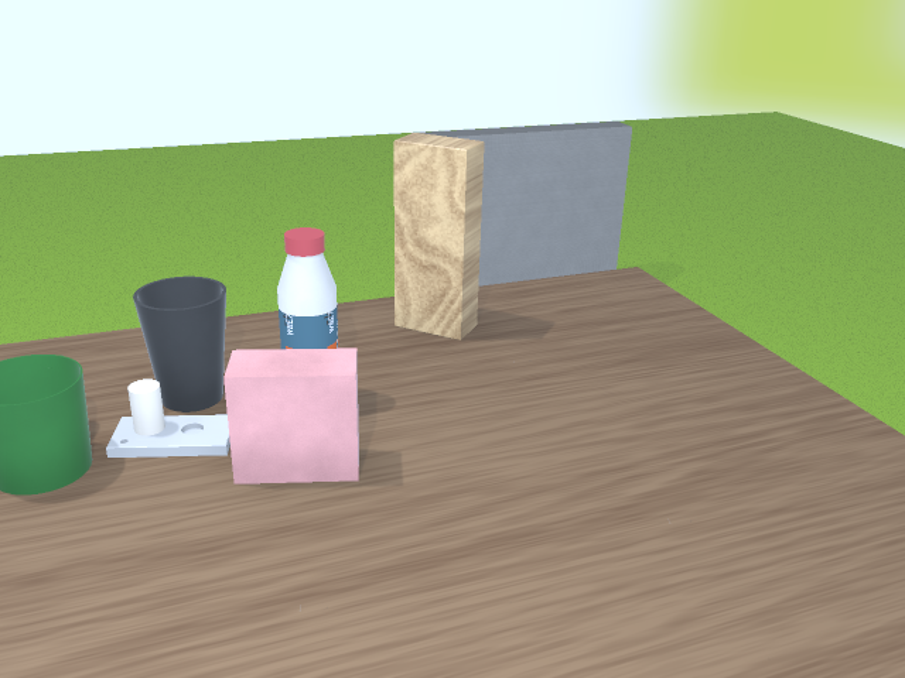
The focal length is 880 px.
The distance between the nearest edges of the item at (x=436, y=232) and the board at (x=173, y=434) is 0.222 m.
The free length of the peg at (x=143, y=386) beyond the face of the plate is 0.036 m.
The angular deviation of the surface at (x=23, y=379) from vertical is 3°.
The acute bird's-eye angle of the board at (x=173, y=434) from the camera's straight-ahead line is 85°.
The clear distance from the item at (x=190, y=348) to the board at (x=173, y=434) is 0.019 m.
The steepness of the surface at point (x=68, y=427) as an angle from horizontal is 87°.
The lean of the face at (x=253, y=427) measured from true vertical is 0°.
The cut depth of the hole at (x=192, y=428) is 0.004 m.
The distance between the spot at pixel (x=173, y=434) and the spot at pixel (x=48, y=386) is 0.094 m.
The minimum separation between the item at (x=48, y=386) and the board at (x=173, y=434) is 0.010 m.
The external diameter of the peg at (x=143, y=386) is 0.022 m.
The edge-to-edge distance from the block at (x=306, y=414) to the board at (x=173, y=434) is 0.010 m.
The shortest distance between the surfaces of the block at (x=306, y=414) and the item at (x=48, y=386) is 0.101 m.
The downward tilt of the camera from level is 25°.
